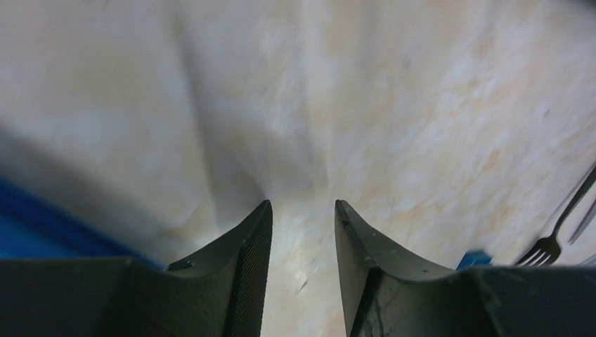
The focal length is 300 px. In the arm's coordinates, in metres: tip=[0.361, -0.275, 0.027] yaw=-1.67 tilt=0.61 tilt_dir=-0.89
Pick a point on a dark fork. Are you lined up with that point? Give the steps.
Dark fork: at (542, 254)
Where the gripper would land if lowered straight down: (294, 198)
Error right in the picture ~ 0.303 m
Error up in the picture ~ -0.150 m
Picture right, in the arm's axes = (cos(yaw), sin(yaw)) = (cos(-1.67), sin(-1.67)) = (-0.099, -0.995)
Picture up, in the arm's axes = (-sin(yaw), cos(yaw)) = (0.995, -0.099)
Move = error right * picture right + error up * picture up = 0.303 * (-0.099, -0.995) + (-0.150) * (0.995, -0.099) = (-0.179, -0.287) m
Target = tip + move = (0.361, -0.275) + (-0.179, -0.287) = (0.182, -0.562) m
Length of the move = sqrt((-0.179)**2 + (-0.287)**2) = 0.338 m
Lined up (within 0.02 m)? 0.338 >= 0.02, so no
